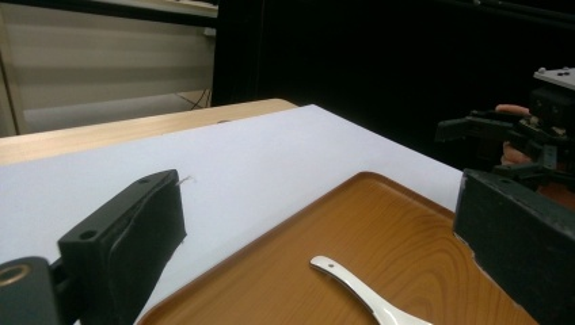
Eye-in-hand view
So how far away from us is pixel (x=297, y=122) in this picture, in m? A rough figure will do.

roughly 0.59m

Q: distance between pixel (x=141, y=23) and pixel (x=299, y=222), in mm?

roughly 1462mm

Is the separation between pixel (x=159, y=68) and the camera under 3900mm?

yes

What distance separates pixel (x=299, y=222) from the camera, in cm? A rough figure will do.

roughly 32cm

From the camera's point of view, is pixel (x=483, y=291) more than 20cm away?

yes

